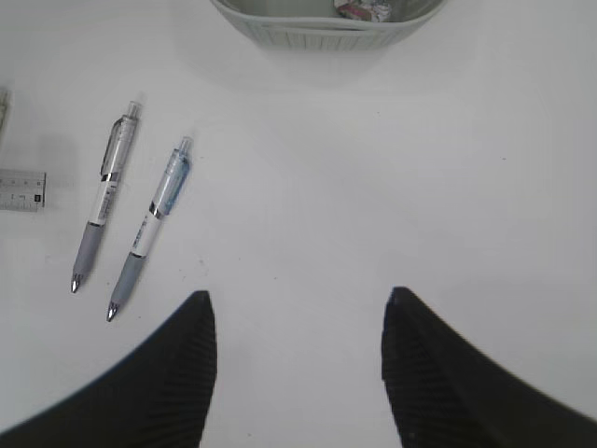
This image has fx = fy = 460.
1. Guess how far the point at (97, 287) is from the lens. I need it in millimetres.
355 millimeters.
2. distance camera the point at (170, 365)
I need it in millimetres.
83 millimeters.
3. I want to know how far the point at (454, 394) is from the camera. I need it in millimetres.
73 millimeters.
